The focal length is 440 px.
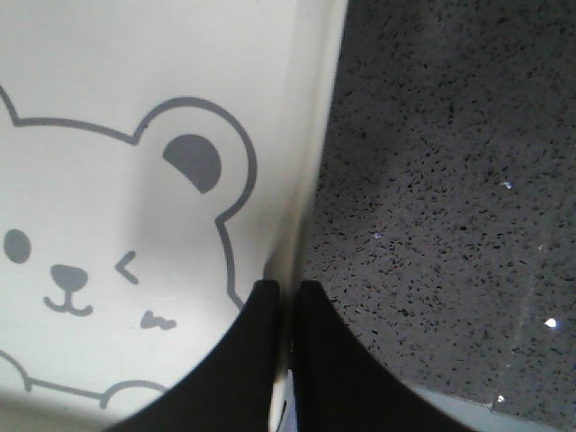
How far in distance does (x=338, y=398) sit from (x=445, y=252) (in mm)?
164

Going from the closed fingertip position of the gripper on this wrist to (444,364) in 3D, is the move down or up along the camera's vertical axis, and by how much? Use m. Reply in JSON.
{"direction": "down", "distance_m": 0.051}

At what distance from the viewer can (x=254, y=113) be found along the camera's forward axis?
0.423ft

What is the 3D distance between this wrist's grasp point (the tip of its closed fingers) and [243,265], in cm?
2.2

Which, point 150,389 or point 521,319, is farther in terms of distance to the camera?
point 521,319

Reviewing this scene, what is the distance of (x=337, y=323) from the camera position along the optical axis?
93 millimetres

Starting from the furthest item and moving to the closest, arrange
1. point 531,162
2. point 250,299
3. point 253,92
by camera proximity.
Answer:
point 531,162
point 253,92
point 250,299

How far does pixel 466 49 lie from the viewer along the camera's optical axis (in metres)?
0.207

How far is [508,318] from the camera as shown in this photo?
0.707 ft

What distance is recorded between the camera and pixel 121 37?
129 mm

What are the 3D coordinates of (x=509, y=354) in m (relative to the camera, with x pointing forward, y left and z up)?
(0.217, -0.107, -0.074)

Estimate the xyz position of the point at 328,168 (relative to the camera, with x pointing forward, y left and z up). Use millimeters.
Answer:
(219, -20, 16)

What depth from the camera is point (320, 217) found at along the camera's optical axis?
0.222 m

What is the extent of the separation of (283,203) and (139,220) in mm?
45

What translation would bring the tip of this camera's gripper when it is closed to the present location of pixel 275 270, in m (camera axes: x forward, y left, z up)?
(0.013, 0.004, 0.009)

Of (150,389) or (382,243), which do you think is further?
(382,243)

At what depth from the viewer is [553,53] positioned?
0.202 meters

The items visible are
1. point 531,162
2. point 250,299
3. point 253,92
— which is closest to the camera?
point 250,299

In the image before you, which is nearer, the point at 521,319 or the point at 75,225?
the point at 75,225

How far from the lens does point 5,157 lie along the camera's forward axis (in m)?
0.138

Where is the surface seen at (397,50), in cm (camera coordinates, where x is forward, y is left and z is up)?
(21.1, -5.1, 7.1)

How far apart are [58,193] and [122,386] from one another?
0.214ft

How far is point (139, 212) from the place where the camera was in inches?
5.33

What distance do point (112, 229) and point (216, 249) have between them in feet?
0.109

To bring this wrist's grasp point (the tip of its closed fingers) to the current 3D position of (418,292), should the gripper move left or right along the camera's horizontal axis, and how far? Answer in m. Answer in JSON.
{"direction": "right", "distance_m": 0.063}

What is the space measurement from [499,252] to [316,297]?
143mm

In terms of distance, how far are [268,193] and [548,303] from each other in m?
0.160
